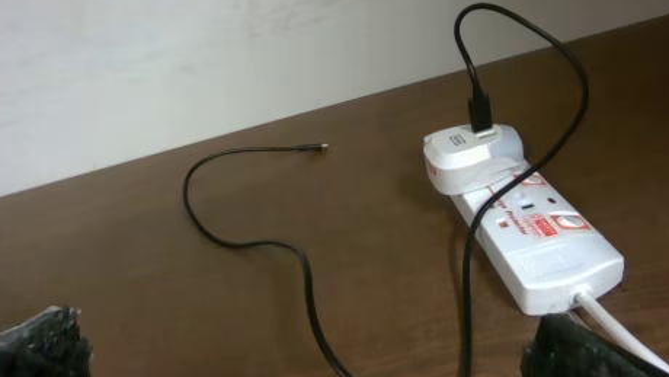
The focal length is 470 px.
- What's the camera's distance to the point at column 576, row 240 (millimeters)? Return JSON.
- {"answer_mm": 304}
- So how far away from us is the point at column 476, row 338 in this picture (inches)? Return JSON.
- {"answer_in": 11.4}
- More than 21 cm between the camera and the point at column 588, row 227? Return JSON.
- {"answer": true}
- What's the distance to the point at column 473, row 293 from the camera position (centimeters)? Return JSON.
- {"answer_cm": 31.8}
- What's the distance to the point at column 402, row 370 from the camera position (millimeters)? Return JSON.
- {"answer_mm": 282}
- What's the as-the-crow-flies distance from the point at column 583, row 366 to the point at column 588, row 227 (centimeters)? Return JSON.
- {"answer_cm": 26.3}
